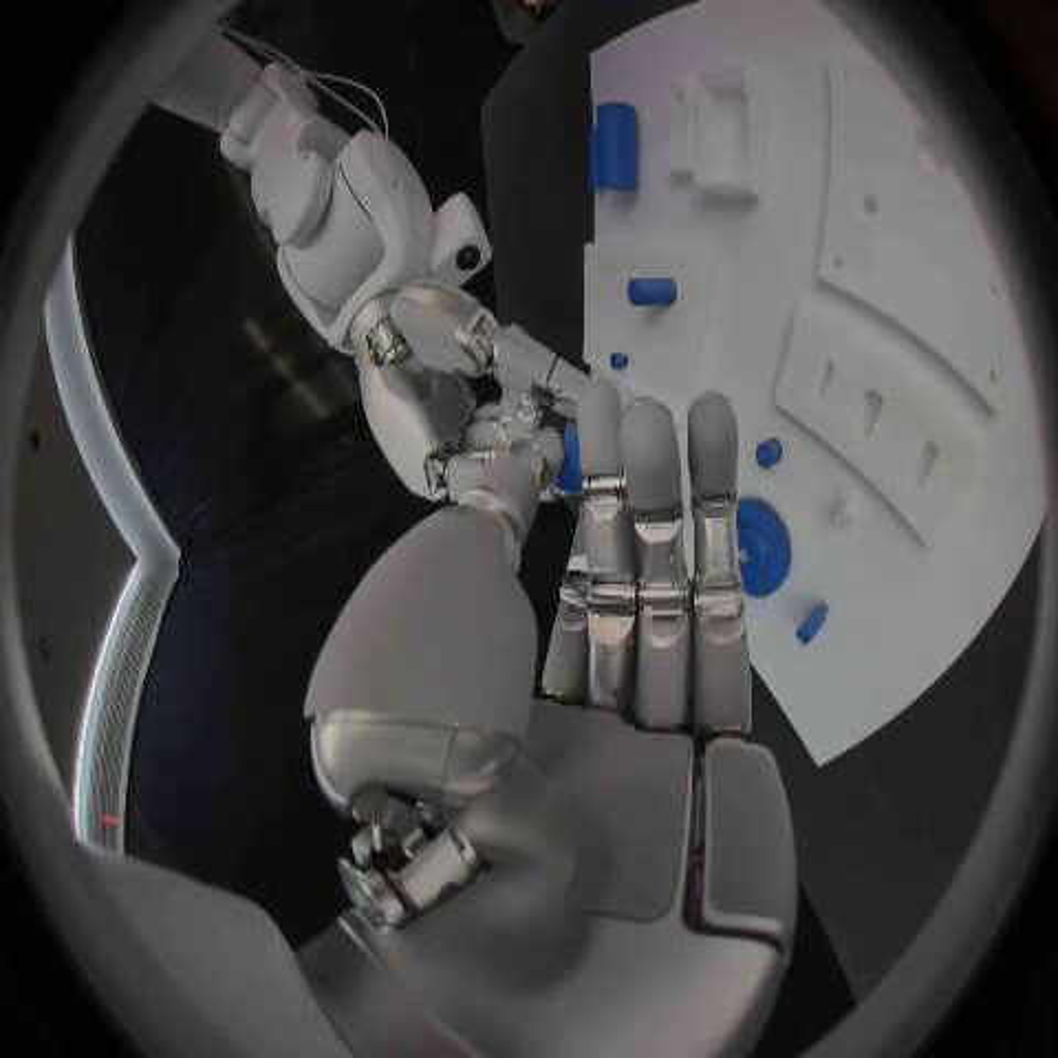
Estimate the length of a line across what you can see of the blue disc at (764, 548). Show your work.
True size ~ 6.1 cm
Opposite edges: (764, 499), (764, 598)
Size in pixels = 598 - 499 = 99 px
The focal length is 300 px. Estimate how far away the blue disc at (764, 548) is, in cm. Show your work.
Distance = focal length * true size / size in pixels = 300 * 6.1 / 99 = 18.5 cm
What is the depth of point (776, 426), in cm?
15.3
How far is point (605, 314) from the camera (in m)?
0.263
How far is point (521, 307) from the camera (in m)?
0.474
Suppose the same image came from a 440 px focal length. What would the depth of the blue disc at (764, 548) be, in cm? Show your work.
Distance = focal length * true size / size in pixels = 440 * 6.1 / 99 = 27.1 cm
